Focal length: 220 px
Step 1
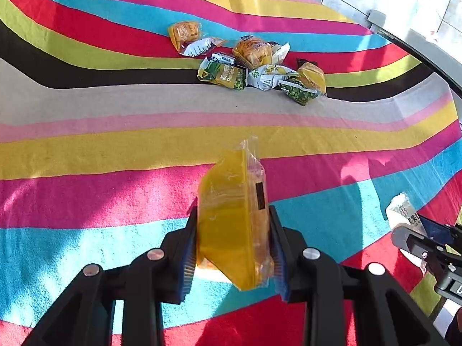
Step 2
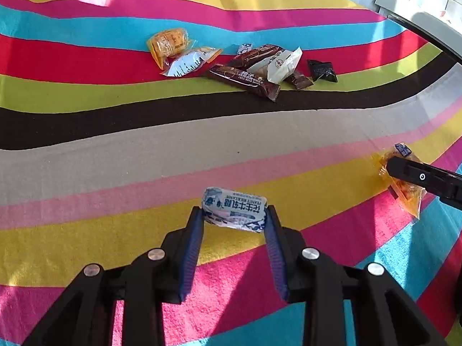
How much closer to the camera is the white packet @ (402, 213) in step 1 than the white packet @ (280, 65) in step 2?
9.7 centimetres

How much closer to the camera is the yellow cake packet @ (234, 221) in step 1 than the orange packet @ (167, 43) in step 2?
15.3 centimetres

